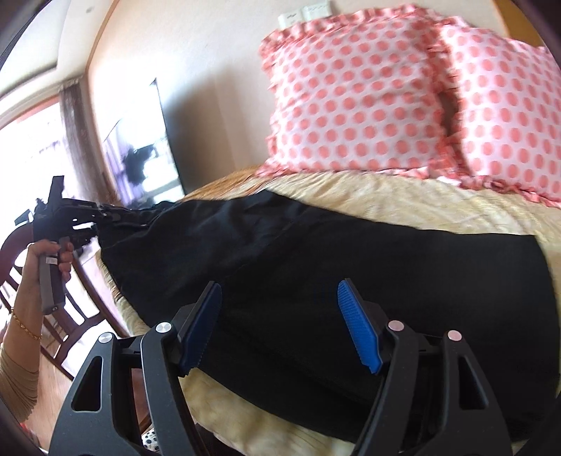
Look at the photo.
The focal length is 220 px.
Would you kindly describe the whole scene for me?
This is a bedroom with a black item spread across a bed that has a cream patterned cover. Pink polka-dot pillows lean against the wall at the back. On the left, a hand holds a black gripper device at the edge of the black item.
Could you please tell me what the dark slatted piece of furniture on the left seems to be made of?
It seems to be made of wood.
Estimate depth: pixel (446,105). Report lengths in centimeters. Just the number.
33.2
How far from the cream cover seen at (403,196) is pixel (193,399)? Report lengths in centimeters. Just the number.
36.2
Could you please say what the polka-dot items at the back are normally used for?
Resting your head on
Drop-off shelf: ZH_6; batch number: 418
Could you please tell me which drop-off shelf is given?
The drop-off shelf is ZH_6.
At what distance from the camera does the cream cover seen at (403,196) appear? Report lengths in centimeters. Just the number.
30.0
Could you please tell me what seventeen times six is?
Seventeen times six is 102.
